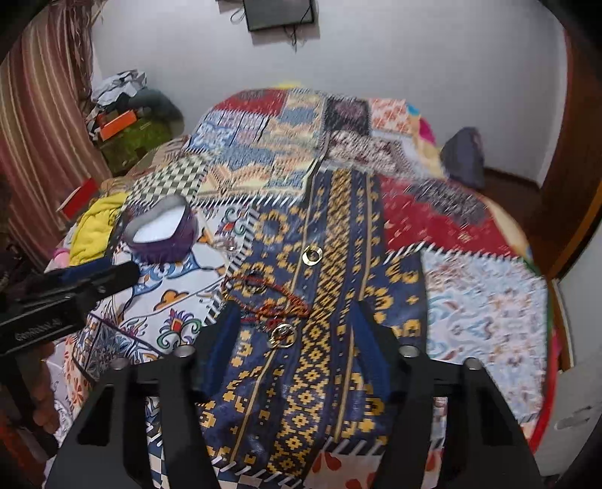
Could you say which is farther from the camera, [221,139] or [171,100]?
[171,100]

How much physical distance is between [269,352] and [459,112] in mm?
1687

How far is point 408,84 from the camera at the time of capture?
1.015 meters

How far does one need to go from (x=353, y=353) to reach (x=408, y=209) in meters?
0.166

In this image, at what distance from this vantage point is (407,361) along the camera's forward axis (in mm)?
66

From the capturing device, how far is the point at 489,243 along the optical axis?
172mm

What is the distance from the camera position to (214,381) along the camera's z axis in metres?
0.068

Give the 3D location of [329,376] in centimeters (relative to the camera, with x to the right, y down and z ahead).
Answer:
(2.5, 9.0, 14.5)

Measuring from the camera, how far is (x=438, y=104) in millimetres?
1037

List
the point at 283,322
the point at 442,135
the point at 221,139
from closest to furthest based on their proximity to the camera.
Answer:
the point at 283,322
the point at 221,139
the point at 442,135

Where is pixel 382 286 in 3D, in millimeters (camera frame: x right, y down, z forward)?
(68, 29, 167)

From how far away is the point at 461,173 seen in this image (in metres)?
1.010

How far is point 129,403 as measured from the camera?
1.83 inches

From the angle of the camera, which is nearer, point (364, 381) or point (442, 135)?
point (364, 381)

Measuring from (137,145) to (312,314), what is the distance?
5.566 ft

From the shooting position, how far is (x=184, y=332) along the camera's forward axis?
186mm

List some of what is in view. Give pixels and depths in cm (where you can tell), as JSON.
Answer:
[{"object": "dark bag", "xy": [465, 158], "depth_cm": 101.1}, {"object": "red cord bracelet", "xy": [264, 298]}, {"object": "striped curtain", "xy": [34, 132]}, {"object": "gold ring", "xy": [283, 333]}]

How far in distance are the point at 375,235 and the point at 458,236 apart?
8.9cm
